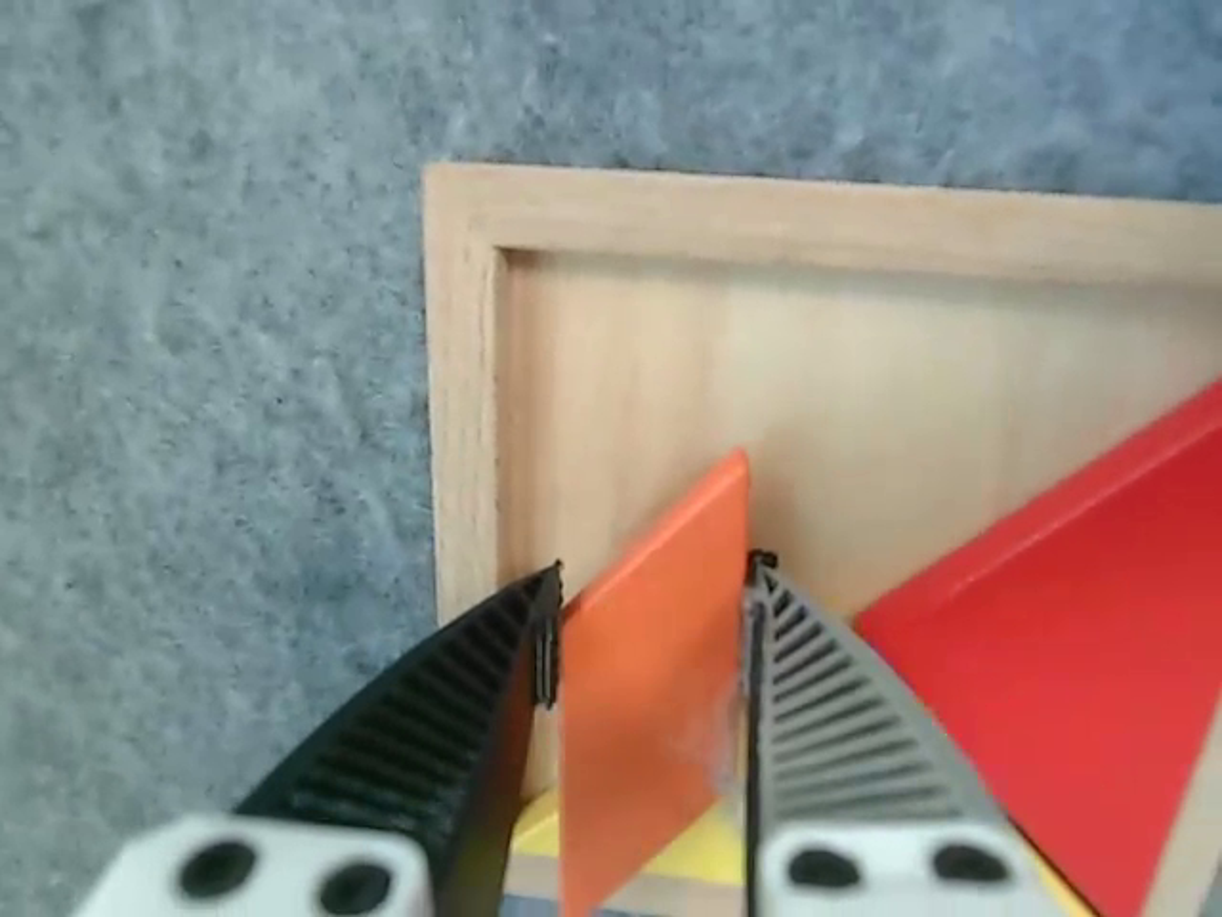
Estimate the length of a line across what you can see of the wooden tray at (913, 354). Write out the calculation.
Real span ≈ 10.0 cm
Edges: (430, 391), (1194, 391)
Apparent span = 1194 − 430 = 764 px
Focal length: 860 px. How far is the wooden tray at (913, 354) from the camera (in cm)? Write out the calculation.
Depth = focal length × real span ÷ apparent span = 860 × 10.0 ÷ 764 = 11.3 cm
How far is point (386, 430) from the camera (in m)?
0.133
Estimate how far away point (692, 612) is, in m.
0.121
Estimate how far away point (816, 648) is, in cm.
10.3
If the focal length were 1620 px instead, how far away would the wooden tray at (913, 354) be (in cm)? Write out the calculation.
Depth = focal length × real span ÷ apparent span = 1620 × 10.0 ÷ 764 = 21.2 cm
